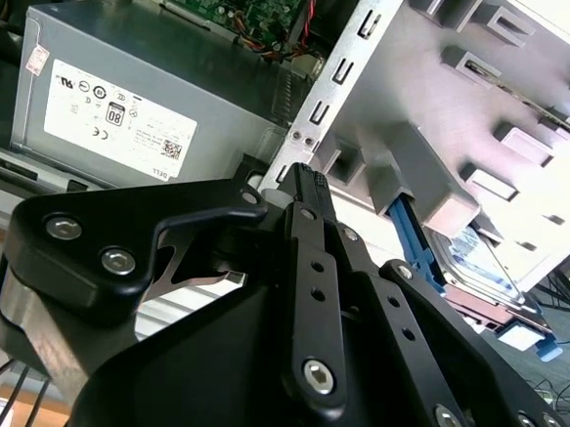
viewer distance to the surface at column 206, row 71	8.9 in
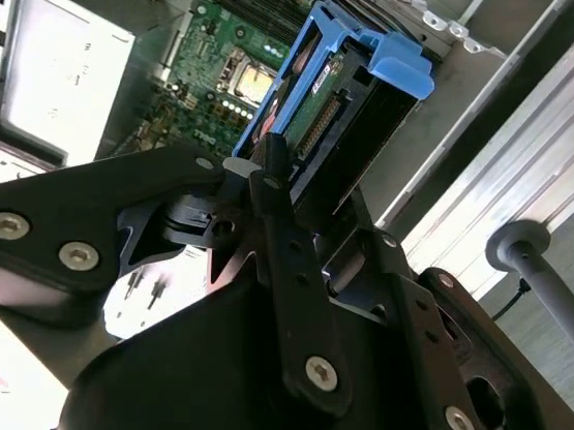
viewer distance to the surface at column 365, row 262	4.7 in
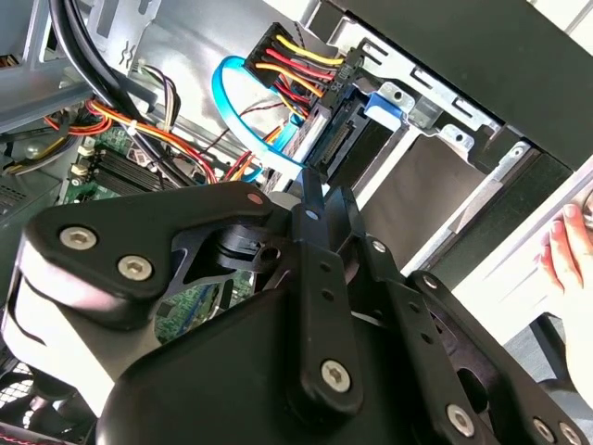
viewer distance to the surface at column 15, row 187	12.2 in
